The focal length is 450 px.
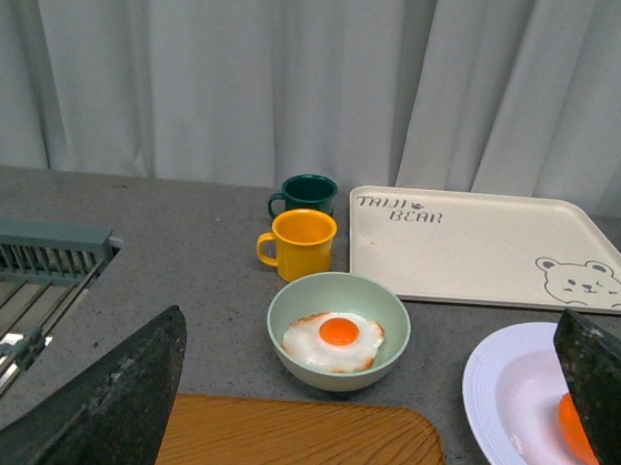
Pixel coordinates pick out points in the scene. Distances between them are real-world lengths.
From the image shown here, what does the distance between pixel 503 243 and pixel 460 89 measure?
23.3 cm

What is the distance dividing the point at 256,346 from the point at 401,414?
0.16m

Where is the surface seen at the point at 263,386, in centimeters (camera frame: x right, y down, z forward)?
(-4.4, 14.6, 41.7)

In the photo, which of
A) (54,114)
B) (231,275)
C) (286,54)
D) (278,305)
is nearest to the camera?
(278,305)

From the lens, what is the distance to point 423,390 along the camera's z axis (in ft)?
1.37

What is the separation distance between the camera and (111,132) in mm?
740

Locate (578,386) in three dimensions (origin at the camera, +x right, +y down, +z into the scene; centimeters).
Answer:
(5.5, 3.2, 8.9)

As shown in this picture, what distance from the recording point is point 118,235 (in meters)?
0.63

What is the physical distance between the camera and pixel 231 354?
1.473 feet

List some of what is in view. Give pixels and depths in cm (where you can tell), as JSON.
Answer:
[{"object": "orange", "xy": [573, 433]}, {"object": "plate", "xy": [493, 391], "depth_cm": 38.5}]

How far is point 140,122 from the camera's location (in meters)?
0.74

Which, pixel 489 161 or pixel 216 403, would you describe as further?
pixel 489 161

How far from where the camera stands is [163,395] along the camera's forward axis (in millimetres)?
89

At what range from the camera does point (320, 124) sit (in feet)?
2.29

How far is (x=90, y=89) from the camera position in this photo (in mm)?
698

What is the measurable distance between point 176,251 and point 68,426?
0.56 metres

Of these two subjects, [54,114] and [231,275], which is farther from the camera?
[54,114]

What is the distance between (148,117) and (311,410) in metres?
0.56
